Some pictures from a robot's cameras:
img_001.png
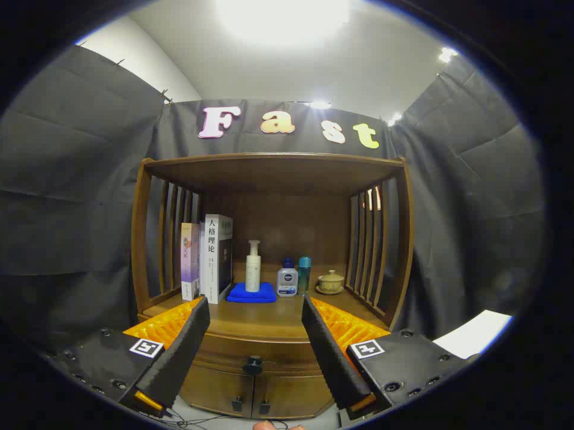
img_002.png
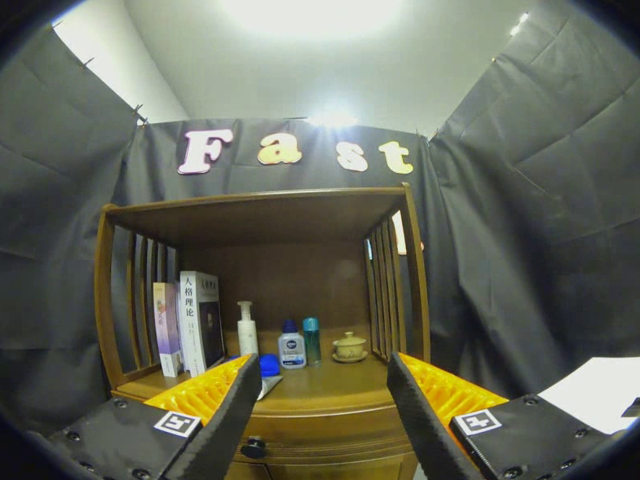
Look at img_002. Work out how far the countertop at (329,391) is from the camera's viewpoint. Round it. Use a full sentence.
The camera sees the countertop at (329,391) at a depth of 40 cm.
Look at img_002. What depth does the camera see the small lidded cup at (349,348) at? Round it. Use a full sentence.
The camera sees the small lidded cup at (349,348) at a depth of 57 cm.
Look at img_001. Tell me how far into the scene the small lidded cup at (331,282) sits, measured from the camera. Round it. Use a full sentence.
The small lidded cup at (331,282) lies at roughly 54 cm from the camera.
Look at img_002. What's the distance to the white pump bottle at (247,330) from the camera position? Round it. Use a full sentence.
From the lens, the white pump bottle at (247,330) is about 56 cm away.
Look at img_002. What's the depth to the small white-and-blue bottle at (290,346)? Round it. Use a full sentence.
The range from the camera to the small white-and-blue bottle at (290,346) is 56 cm.
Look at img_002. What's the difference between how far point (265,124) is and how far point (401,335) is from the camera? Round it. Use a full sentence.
Along the viewing axis, point (265,124) lies beyond point (401,335) by 125 cm.
